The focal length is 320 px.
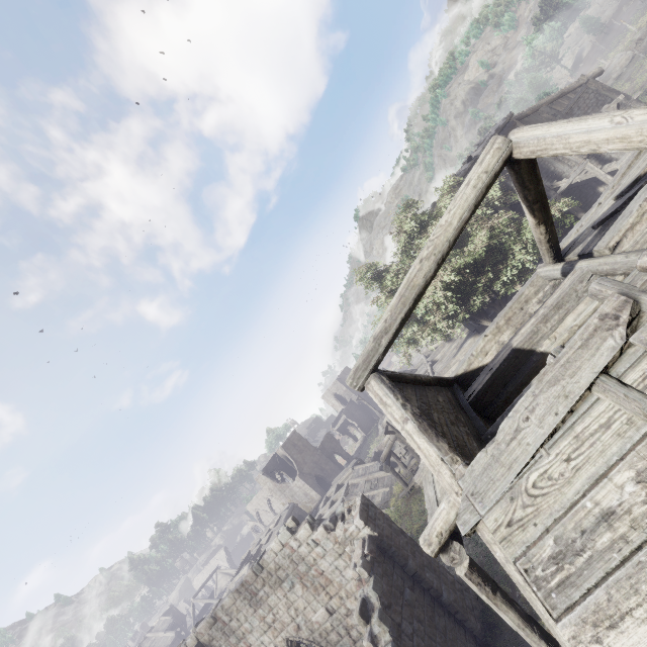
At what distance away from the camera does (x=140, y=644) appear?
154ft

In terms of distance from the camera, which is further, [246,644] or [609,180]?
[609,180]

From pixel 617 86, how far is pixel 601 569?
63492mm

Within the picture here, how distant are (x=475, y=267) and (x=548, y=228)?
856 centimetres

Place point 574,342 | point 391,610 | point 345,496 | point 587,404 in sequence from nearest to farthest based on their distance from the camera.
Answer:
point 587,404 < point 574,342 < point 391,610 < point 345,496

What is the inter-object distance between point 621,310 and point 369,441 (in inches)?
1915

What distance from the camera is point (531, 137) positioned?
15.9 feet

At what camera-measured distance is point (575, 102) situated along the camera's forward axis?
21.5 meters

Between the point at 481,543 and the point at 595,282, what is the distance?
14701 millimetres

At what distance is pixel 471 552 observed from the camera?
558 inches

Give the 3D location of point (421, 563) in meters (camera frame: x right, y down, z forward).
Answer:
(3.42, 8.41, 11.34)

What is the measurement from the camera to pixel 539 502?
3102 mm

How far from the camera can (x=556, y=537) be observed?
289 centimetres

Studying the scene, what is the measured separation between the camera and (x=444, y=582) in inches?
445

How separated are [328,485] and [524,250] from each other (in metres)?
43.1

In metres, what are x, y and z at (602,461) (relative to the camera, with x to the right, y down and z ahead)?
(2.46, 1.22, 2.86)

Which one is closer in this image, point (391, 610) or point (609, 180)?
point (391, 610)

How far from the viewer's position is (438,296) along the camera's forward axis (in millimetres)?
14852

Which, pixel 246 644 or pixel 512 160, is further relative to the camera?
pixel 246 644

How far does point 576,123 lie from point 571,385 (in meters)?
3.50

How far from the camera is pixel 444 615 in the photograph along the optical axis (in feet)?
34.4

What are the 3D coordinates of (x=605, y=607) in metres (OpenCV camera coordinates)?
(2.15, 2.17, 2.47)

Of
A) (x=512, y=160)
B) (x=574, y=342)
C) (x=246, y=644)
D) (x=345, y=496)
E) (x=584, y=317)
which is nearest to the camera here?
(x=574, y=342)
